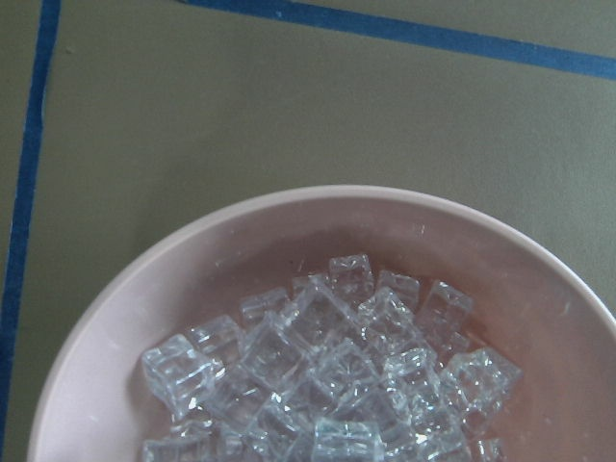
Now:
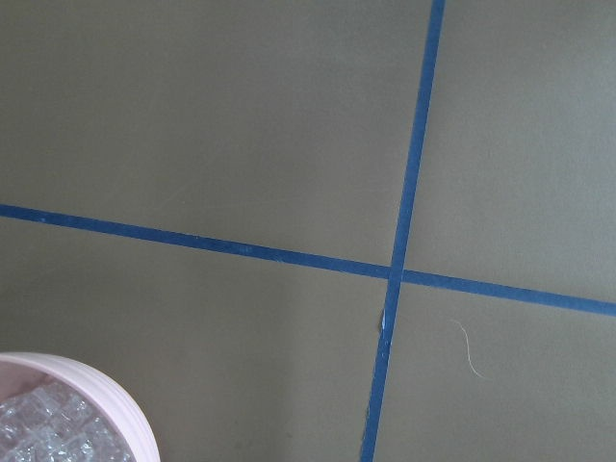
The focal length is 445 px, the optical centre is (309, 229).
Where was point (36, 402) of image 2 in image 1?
[317, 300]
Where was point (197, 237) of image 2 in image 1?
[544, 43]
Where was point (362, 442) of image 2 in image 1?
out of view
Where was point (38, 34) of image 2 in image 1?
out of view
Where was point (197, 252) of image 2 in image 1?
[543, 69]
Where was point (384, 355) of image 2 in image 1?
out of view
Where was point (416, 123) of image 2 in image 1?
out of view
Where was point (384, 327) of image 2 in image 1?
out of view
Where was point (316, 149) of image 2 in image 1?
out of view
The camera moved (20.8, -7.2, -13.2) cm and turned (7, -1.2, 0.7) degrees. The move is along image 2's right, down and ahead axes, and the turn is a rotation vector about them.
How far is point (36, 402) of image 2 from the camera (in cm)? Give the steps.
Same point in image 1: (317, 300)
Lens distortion: small
Corrected for the turn = (317, 300) rotated by (-7, 1.2, -0.7) degrees = (328, 357)
Disparity in x = 328 - 36 = 292 px
Pixels from centre = 328 - 309 = 19 px
Depth = (focal length * move right - pixels from centre * move ahead) / disparity = (445 * 20.8 - 19 * (-13.2)) / 292 = (9256 - (-250.8)) / 292 = 9506.8 / 292 = 32.6 cm
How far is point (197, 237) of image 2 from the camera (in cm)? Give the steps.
Same point in image 1: (544, 43)
Lens distortion: small
Corrected for the turn = (544, 43) rotated by (-7, 1.2, -0.7) degrees = (544, 100)
Disparity in x = 544 - 197 = 347 px
Pixels from centre = 544 - 309 = 235 px
Depth = (focal length * move right - pixels from centre * move ahead) / disparity = (445 * 20.8 - 235 * (-13.2)) / 347 = (9256 - (-3102)) / 347 = 12358 / 347 = 35.6 cm
